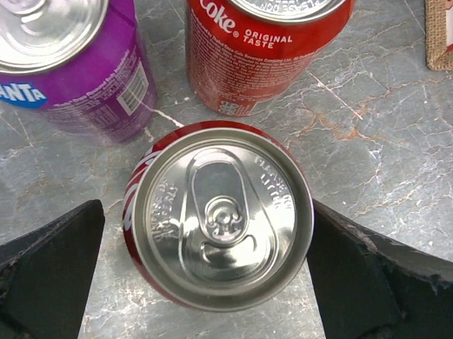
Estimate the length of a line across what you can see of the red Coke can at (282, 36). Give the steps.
Actual size ≈ 6.1 cm
Edge pixels: (186, 36), (336, 36)
Size in the image = 336 - 186 = 150 px
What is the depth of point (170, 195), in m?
0.101
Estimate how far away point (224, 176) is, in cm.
10.1
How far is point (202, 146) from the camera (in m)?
0.103
